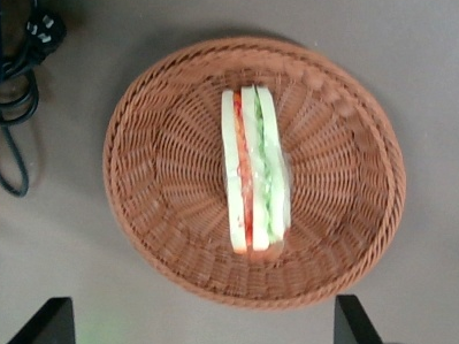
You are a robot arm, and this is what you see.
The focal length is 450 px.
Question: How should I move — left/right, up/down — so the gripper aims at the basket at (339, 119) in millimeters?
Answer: right: 89 millimeters, up: 41 millimeters

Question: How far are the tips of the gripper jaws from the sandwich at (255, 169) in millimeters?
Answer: 222 millimeters

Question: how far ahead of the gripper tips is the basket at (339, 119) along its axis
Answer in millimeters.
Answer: 278 millimeters

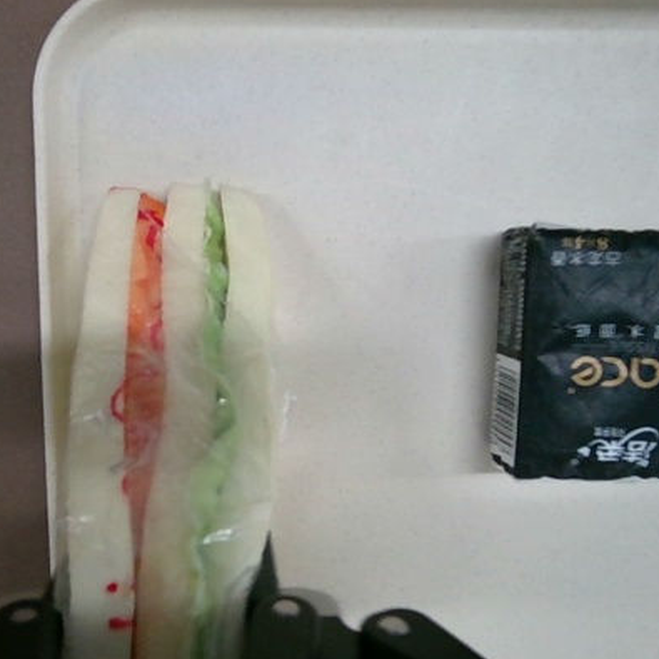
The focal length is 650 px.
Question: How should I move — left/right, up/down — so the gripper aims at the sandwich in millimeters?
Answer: left: 8 millimeters, up: 33 millimeters

